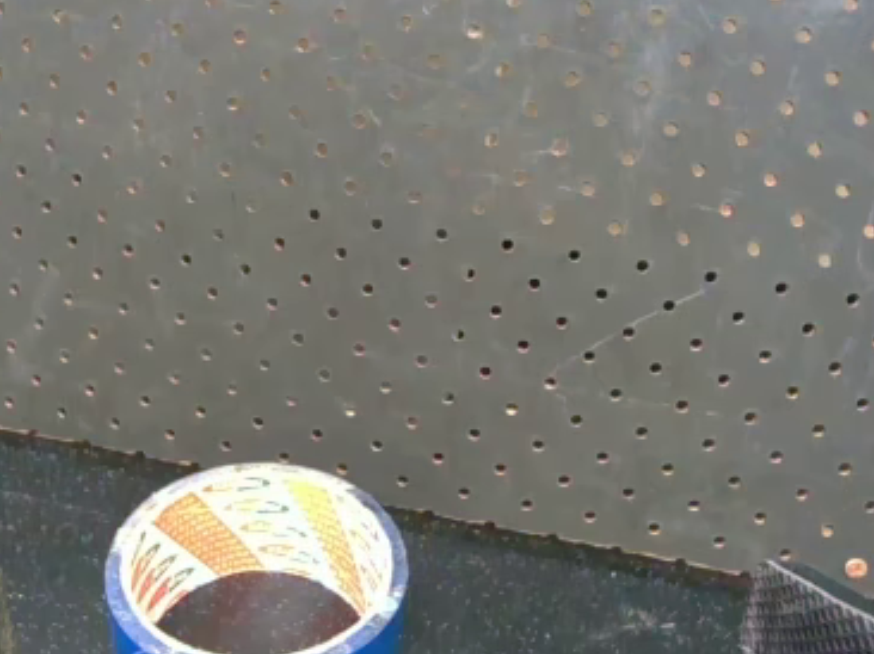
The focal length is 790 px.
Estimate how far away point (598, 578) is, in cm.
31.4
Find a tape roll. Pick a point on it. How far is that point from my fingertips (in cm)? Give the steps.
Where the fingertips would meet: pixel (382, 577), depth ≈ 9.9 cm
Tape roll: pixel (244, 521), depth ≈ 28.0 cm
Forward = object depth - fingertip depth = 28.0 - 9.9 = 18.1 cm
Right of the fingertips ≈ -4.9 cm
Down from the fingertips ≈ 3.5 cm
Distance = √(forward² + right² + down²) = √(18.1² + (-4.9)² + 3.5²) = 19.1 cm
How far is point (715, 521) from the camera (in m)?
0.321
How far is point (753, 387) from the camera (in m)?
0.308
